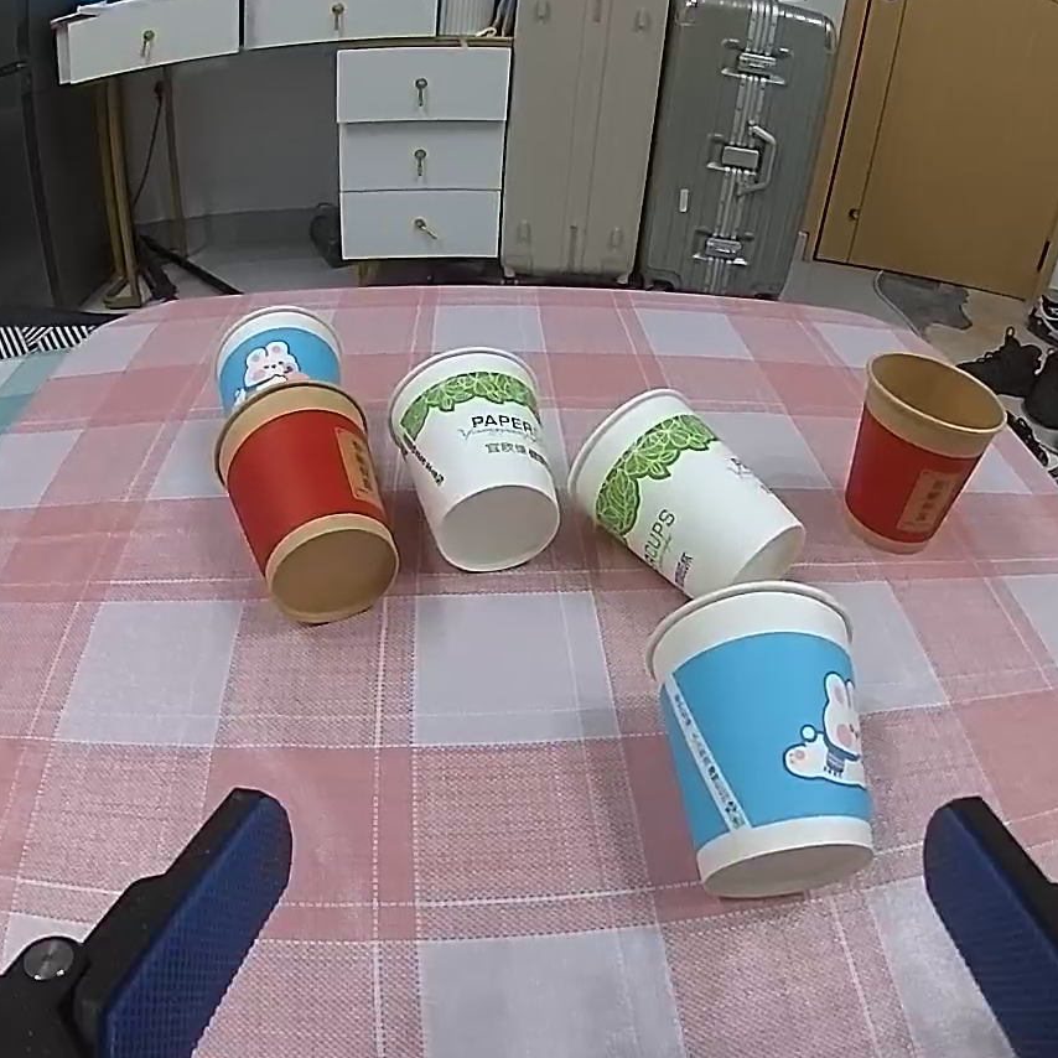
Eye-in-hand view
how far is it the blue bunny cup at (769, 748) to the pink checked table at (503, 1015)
~11 cm.
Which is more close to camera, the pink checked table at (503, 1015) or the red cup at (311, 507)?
The pink checked table.
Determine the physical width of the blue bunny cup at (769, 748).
~6 cm.
